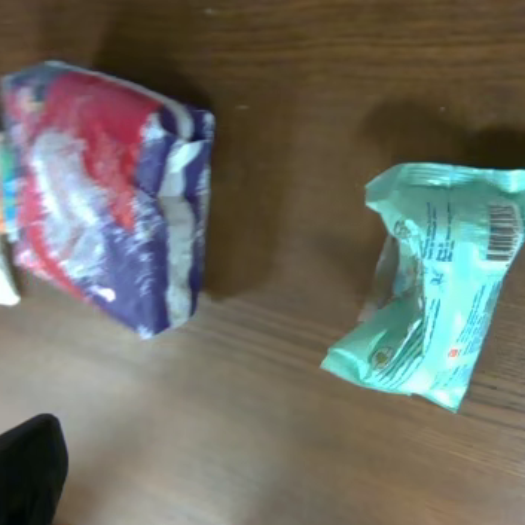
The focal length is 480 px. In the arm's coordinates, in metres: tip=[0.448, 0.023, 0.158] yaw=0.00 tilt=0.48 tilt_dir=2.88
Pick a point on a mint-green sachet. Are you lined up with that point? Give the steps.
Mint-green sachet: at (460, 213)
Going straight down, the gripper lands at: (426, 285)
Offset right in the image ≈ 0.008 m
Offset up in the image ≈ 0.027 m
Image right, in the arm's axes = (cos(yaw), sin(yaw)) = (cos(0.00), sin(0.00)) = (1.000, 0.000)
Image up, in the arm's axes = (-sin(yaw), cos(yaw)) = (0.000, 1.000)
Move = offset right × image right + offset up × image up = 0.008 × (1.000, 0.000) + 0.027 × (0.000, 1.000) = (0.008, 0.027) m
New position = tip + move = (0.448, 0.023) + (0.008, 0.027) = (0.456, 0.050) m
Length of the move = √(0.008² + 0.027²) = 0.028 m
Lined up (within 0.02 m)? 0.028 ≥ 0.02, so no
